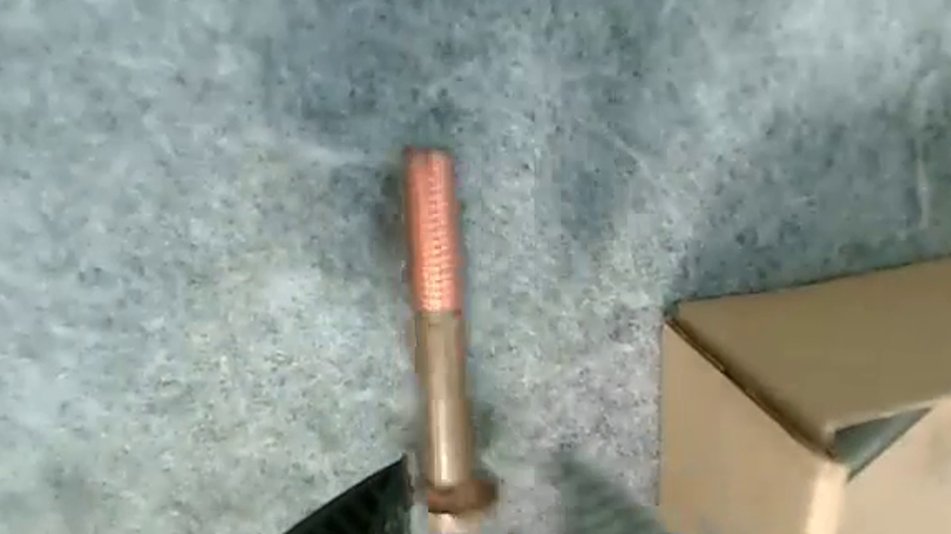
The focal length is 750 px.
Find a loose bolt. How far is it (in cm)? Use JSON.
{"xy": [442, 357], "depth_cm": 14.9}
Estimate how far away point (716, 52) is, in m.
0.14
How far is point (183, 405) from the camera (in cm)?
14.7
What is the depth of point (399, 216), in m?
0.14
